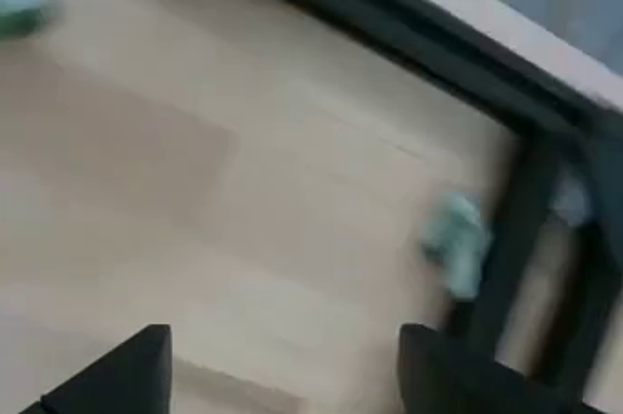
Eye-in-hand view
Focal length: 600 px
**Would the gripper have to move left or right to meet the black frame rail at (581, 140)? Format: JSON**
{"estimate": "right"}

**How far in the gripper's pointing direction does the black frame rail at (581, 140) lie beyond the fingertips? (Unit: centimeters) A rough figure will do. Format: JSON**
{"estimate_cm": 15}

